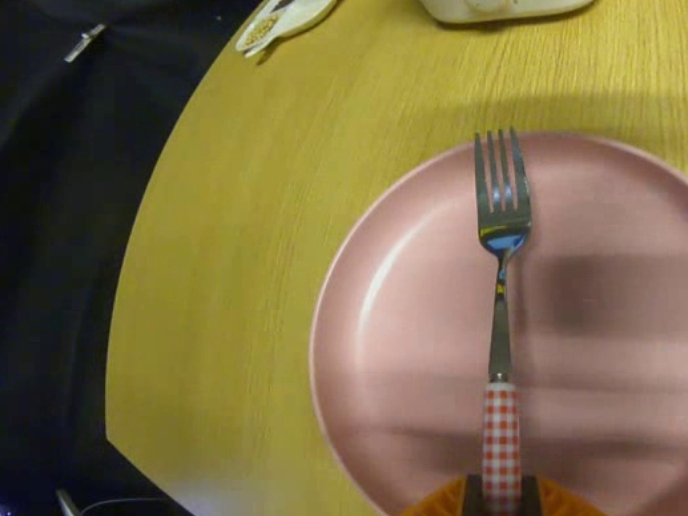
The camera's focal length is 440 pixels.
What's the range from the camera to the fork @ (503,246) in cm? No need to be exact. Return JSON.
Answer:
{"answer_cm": 17}
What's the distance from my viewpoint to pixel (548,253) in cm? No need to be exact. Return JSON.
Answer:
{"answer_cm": 18}
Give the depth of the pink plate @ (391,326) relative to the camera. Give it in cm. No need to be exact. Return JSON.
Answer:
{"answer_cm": 21}
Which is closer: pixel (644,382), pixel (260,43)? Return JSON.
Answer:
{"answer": "pixel (644,382)"}
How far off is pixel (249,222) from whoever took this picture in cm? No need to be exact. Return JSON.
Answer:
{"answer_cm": 33}
